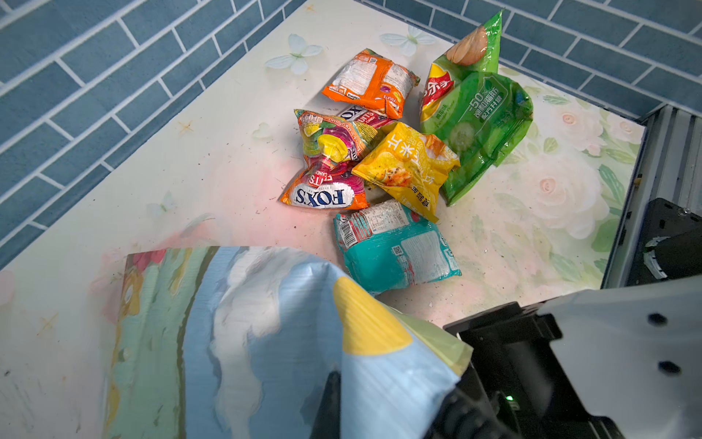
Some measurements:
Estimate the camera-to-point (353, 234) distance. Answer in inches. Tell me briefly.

Roughly 12.5 inches.

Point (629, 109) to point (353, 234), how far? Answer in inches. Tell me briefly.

My estimate is 24.6 inches.

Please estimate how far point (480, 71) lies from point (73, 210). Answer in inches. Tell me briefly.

They're about 24.3 inches apart.

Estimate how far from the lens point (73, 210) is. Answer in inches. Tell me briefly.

Around 15.0 inches.

